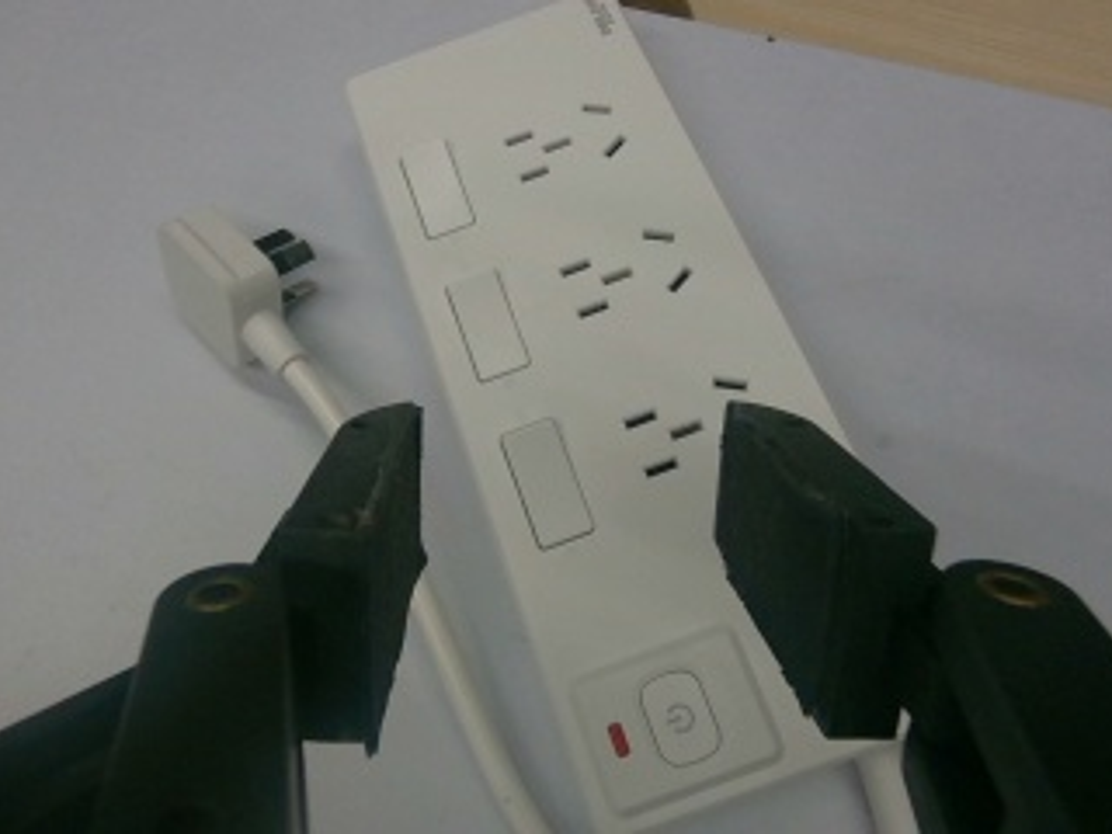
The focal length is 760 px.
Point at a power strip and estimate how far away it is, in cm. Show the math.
Pixel: (602, 317)
Edge pixels: (466, 466), (796, 348)
Size in pixels = √((796 − 466)² + (466 − 348)²) = 350 px
True size ≈ 8.4 cm
Depth = focal length × true size / size in pixels = 760 × 8.4 / 350 = 18.2 cm
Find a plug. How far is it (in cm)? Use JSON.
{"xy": [224, 269], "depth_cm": 19.5}
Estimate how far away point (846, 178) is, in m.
0.220
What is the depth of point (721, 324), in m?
0.185
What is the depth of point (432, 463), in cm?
21.0
